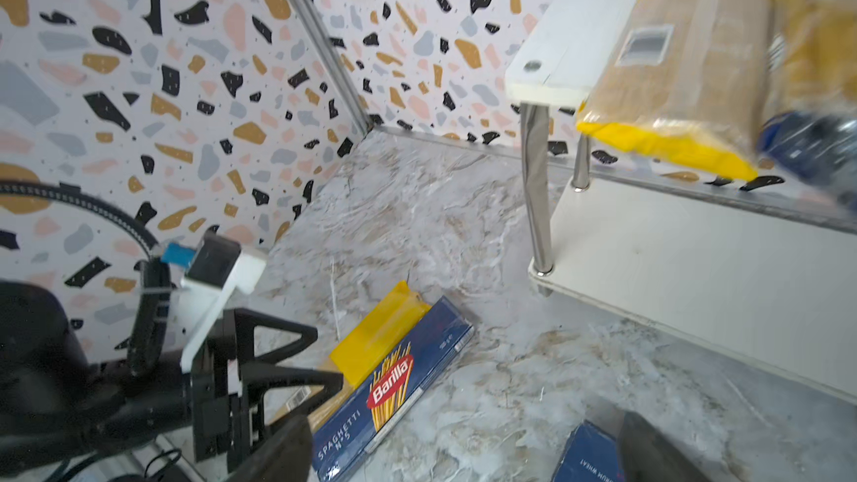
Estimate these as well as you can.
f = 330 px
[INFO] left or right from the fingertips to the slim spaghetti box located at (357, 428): left
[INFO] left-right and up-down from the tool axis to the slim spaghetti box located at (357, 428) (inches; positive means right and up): [-5.8, -12.3]
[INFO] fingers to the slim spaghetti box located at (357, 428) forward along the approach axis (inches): 9.0
